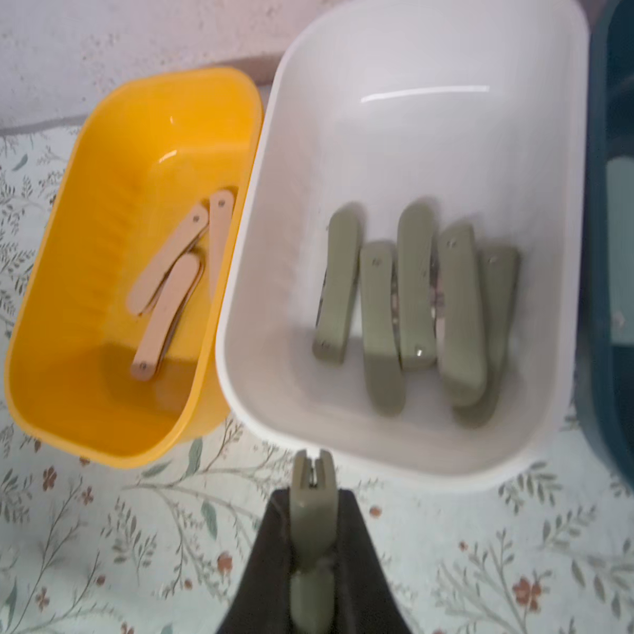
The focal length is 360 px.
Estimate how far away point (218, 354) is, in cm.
19.0
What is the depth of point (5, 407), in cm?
33.2
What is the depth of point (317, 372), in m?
0.236
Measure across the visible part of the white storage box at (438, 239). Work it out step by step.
Physical size ≈ 16.3 cm
Edge pixels: (240, 227), (580, 248)
Apparent size = √((580 - 240)² + (248 - 227)²) = 341 px
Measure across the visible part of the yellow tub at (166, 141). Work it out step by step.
Physical size ≈ 25.2 cm
Edge pixels: (108, 464), (152, 77)
Apparent size = √((152 - 108)² + (464 - 77)²) = 389 px
